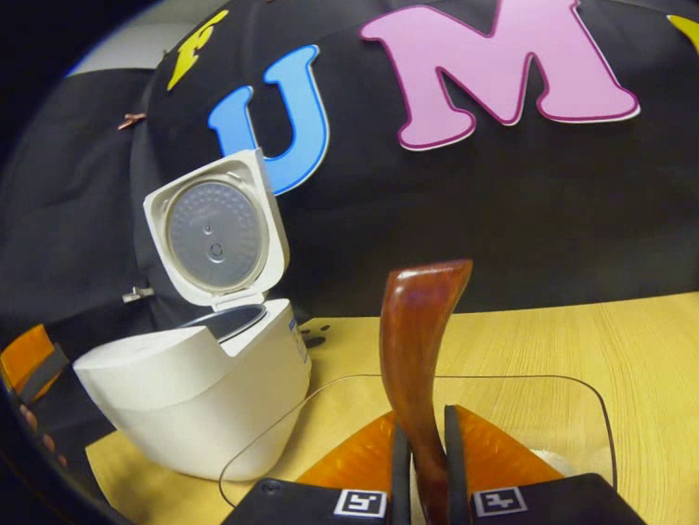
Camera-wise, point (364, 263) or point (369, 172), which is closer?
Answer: point (369, 172)
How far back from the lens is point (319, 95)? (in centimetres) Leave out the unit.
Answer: 44.7
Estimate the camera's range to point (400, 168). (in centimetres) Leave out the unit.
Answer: 45.0
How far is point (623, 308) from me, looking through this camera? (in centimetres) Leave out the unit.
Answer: 33.9
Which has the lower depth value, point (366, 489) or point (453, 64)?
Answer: point (366, 489)
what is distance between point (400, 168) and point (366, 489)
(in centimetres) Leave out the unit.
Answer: 46.2
